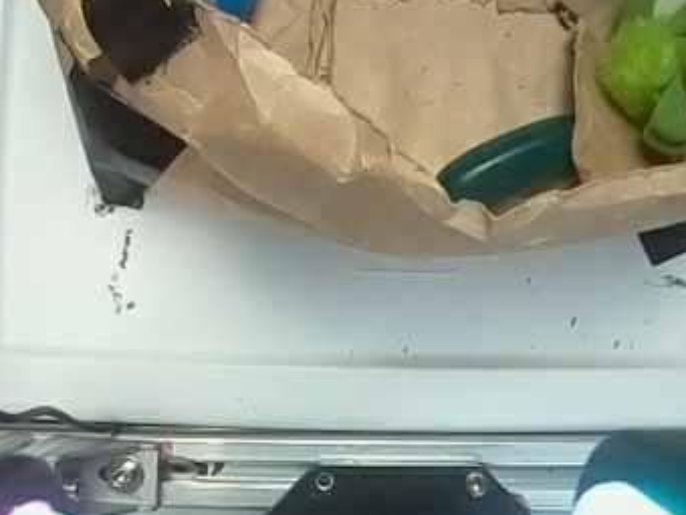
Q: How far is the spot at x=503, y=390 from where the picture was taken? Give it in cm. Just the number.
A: 28.0
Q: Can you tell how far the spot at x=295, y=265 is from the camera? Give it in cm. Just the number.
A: 28.2
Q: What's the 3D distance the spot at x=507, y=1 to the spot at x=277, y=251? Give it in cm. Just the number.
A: 15.0
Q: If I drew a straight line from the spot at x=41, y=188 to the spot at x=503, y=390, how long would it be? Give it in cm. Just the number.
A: 21.5
